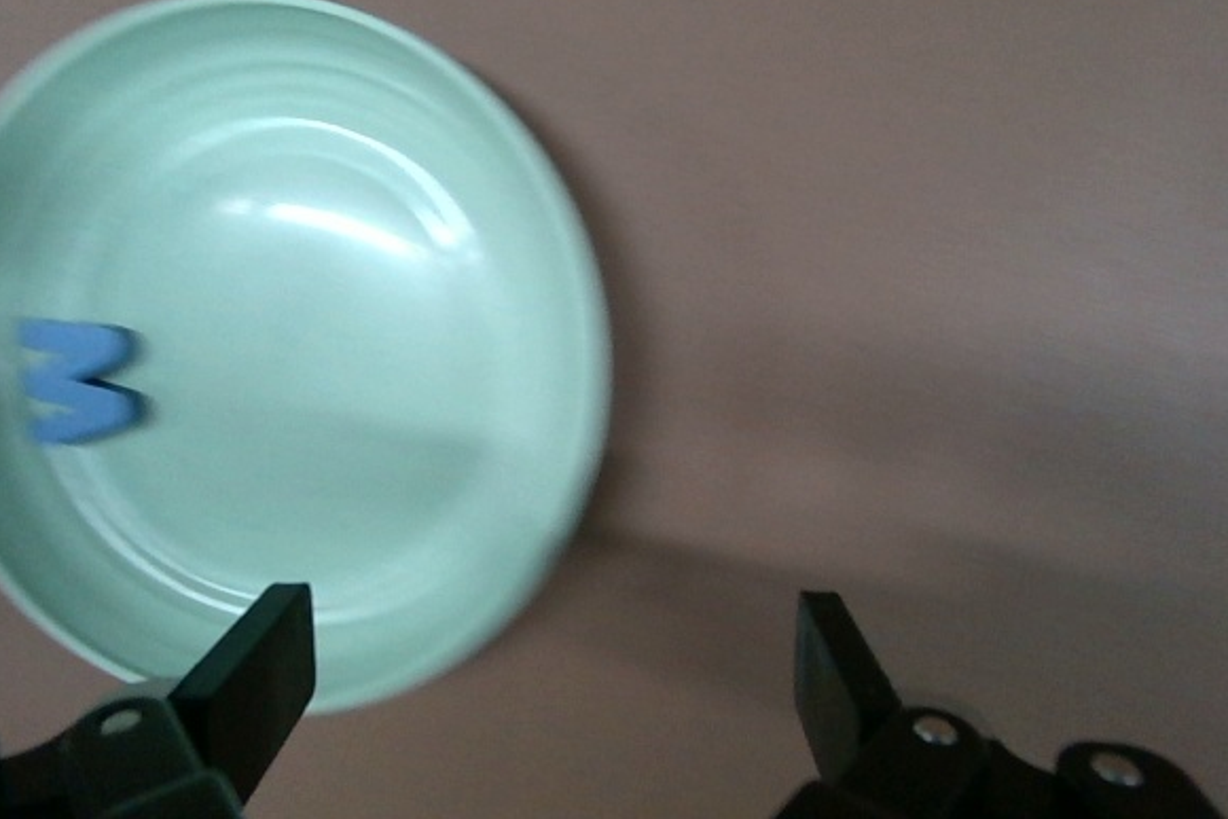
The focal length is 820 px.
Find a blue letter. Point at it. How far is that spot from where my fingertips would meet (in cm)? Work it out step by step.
Where the fingertips would meet: pixel (556, 630), depth ≈ 16.4 cm
Blue letter: pixel (79, 381), depth ≈ 24.5 cm
Ahead = object depth - fingertip depth = 24.5 - 16.4 = 8.1 cm
Right of the fingertips ≈ -14.9 cm
Down from the fingertips ≈ -4.4 cm
Total distance = √(ahead² + right² + down²) = √(8.1² + (-14.9)² + (-4.4)²) = 17.5 cm
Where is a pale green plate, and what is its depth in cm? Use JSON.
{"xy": [286, 504], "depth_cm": 24.6}
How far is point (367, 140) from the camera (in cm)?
23.8
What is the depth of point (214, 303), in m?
0.247
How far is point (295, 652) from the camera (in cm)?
14.2
